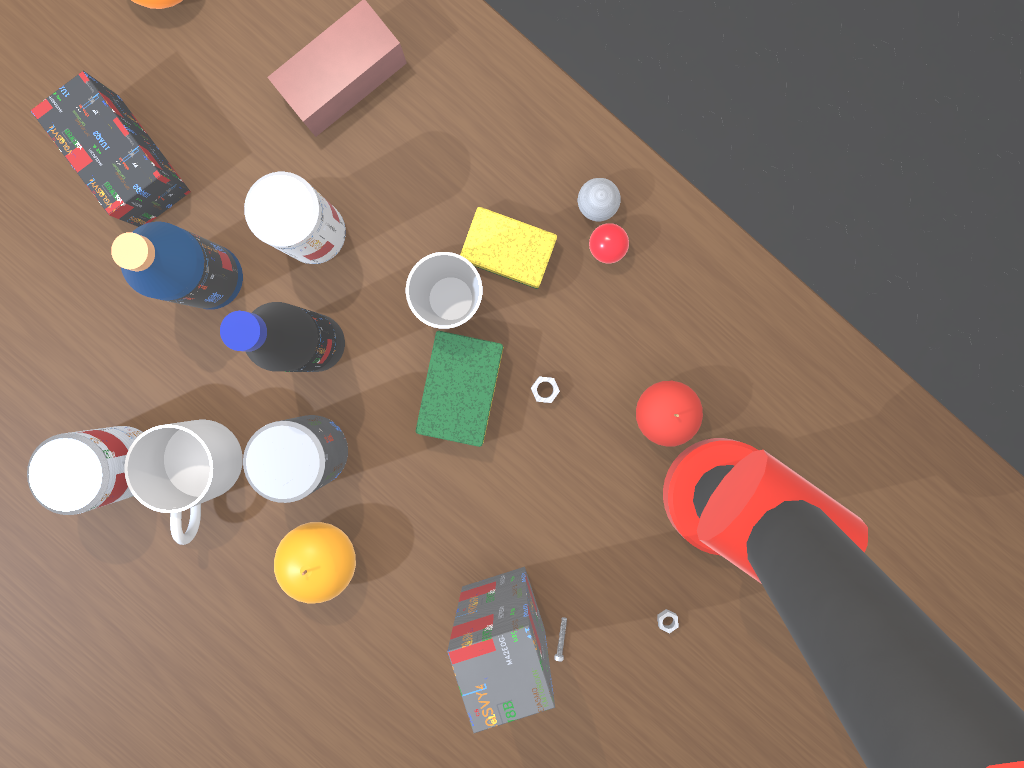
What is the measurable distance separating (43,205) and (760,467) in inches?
29.42

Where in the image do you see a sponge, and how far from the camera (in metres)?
(459,388), 0.789 metres

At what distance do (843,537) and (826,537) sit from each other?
0.69 inches

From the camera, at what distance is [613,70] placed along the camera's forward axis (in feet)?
5.15

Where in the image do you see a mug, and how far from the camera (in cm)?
[182,469], 82.2 cm

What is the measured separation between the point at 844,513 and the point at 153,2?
78.4cm

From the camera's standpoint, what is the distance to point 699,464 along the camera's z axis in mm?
791

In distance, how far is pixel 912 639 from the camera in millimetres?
372

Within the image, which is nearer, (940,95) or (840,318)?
(840,318)

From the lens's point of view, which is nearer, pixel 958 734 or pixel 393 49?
pixel 958 734

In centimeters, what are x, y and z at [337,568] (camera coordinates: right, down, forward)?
(-16.7, 17.6, 76.4)

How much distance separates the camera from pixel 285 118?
821 millimetres

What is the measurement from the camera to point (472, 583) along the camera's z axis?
2.708ft

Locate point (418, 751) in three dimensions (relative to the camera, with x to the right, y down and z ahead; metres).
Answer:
(-0.097, 0.382, 0.830)

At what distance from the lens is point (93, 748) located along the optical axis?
0.83 meters

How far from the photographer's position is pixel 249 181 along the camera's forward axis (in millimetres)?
822

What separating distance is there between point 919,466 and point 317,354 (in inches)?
24.29

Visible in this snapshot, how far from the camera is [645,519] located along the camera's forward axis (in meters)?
0.83
